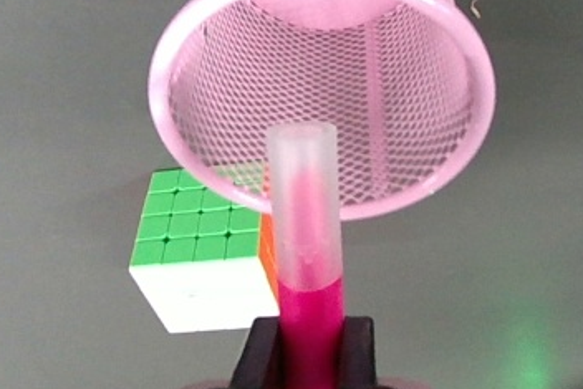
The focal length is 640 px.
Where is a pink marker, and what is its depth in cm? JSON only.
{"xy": [303, 149], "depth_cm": 12.8}
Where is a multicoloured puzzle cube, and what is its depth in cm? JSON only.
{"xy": [204, 257], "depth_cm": 28.4}
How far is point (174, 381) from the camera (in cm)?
49.9
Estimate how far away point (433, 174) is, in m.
0.187
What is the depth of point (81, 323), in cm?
43.2
